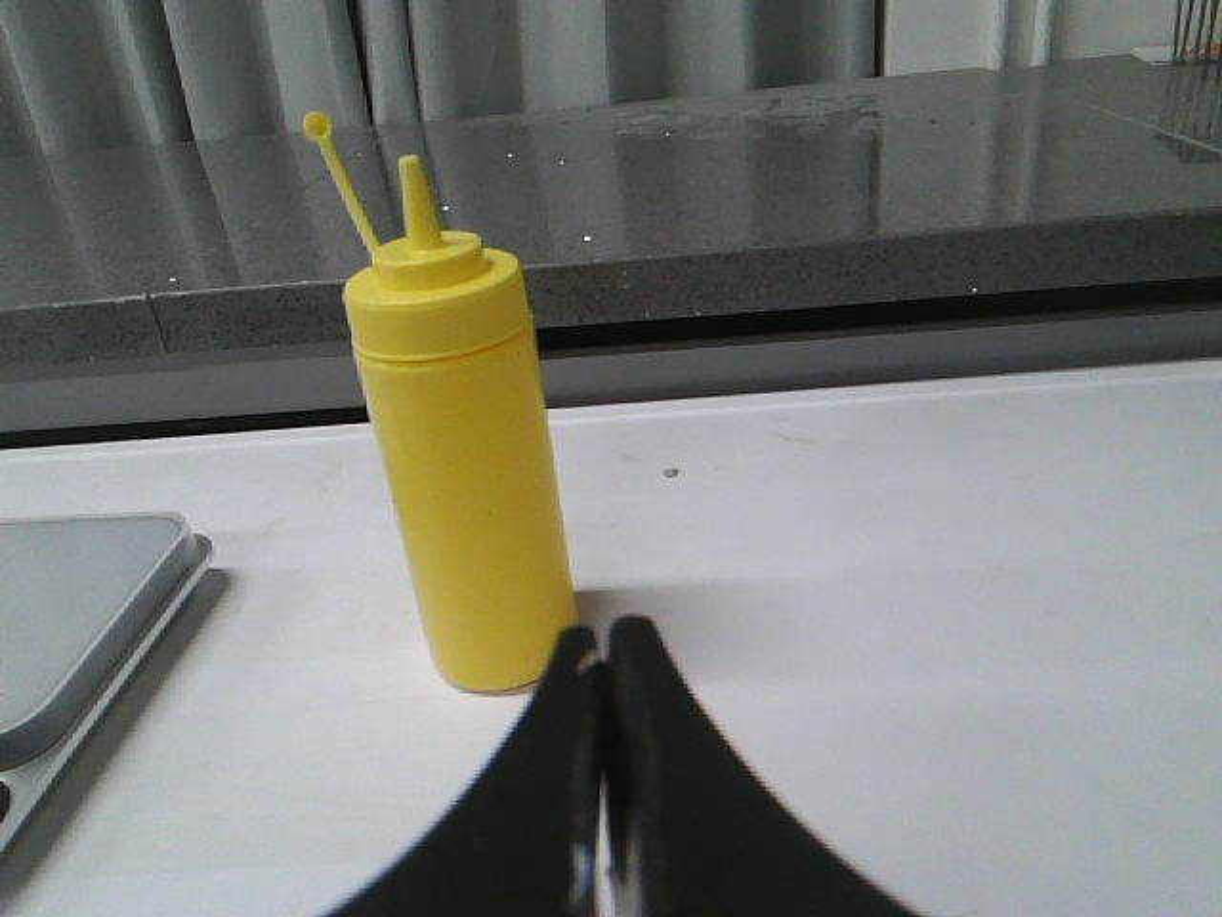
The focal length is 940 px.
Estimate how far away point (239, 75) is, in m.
1.128
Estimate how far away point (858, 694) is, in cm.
35.5
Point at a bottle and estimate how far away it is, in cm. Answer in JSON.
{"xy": [440, 314], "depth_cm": 29.8}
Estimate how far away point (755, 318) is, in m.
0.585
